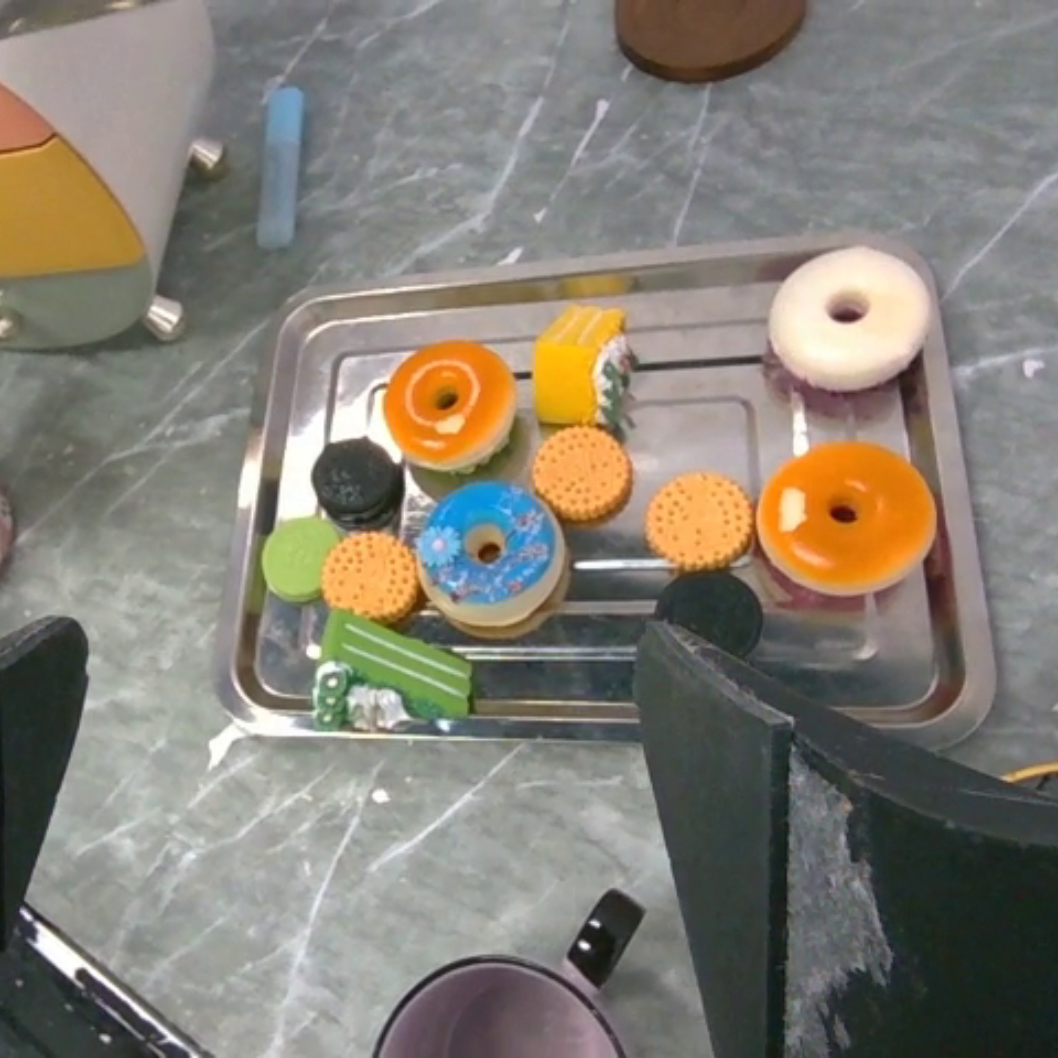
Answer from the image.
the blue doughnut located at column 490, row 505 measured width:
0.062 metres
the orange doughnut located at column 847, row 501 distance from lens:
0.411 metres
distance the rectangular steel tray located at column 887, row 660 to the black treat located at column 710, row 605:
0.076 metres
